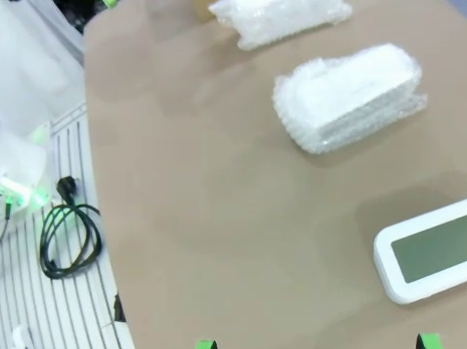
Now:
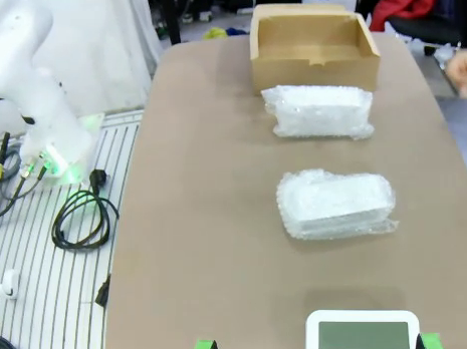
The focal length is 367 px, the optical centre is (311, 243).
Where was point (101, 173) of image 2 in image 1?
[69, 180]
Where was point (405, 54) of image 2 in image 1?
out of view
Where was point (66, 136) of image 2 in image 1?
[16, 161]
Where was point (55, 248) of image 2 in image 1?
[52, 281]
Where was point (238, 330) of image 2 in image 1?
[292, 289]
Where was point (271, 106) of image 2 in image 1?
[226, 19]
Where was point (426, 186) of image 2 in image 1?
[437, 48]
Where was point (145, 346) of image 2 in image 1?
out of view
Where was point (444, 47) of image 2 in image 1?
out of view
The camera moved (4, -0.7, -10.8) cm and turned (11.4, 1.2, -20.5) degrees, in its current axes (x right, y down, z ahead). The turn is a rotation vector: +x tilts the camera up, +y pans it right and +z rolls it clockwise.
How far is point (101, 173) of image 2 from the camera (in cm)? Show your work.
Same point in image 1: (69, 180)
Lens distortion: too large to triangulate
Depth ≈ 70.9 cm
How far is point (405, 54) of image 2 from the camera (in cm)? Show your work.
Same point in image 1: out of view, so can't triangulate
Depth ≈ 77.7 cm
